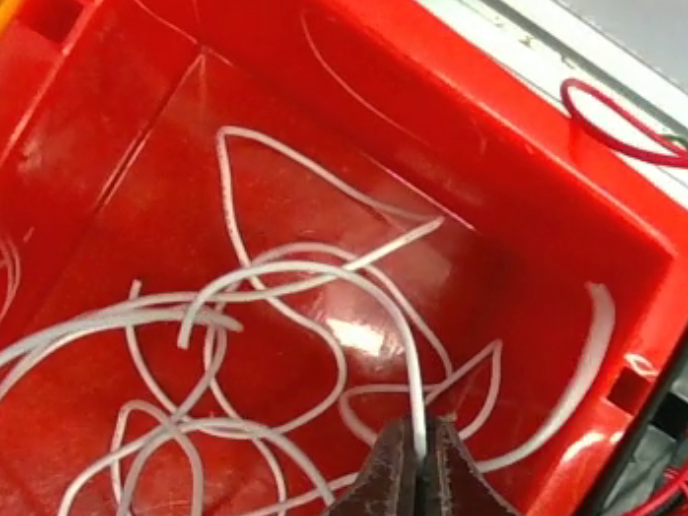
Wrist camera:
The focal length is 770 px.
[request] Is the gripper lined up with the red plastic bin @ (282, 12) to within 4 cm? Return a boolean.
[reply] false
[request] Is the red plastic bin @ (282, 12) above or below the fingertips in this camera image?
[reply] above
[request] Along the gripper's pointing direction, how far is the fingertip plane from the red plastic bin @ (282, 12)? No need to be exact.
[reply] ~5 cm
